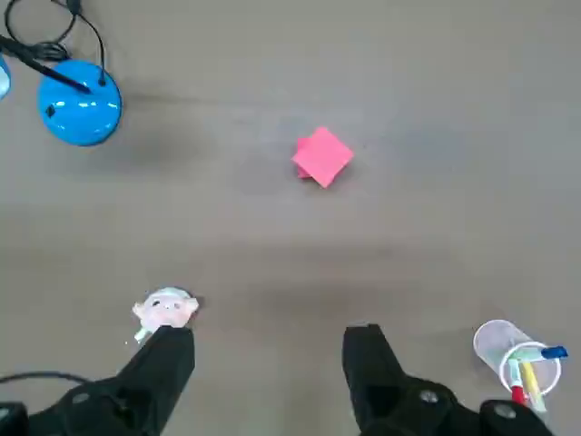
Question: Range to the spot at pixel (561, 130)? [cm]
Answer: Depth: 57.5 cm.

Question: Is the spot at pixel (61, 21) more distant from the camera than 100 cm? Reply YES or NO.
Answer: NO

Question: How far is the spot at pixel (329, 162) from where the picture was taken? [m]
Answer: I'd say 0.479 m.

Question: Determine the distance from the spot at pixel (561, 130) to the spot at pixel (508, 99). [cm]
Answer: About 10.2 cm, straight-line.

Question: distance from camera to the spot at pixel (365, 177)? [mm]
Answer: Roughly 595 mm from the viewpoint.

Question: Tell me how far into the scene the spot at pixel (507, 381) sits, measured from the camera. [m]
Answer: About 0.576 m from the camera.

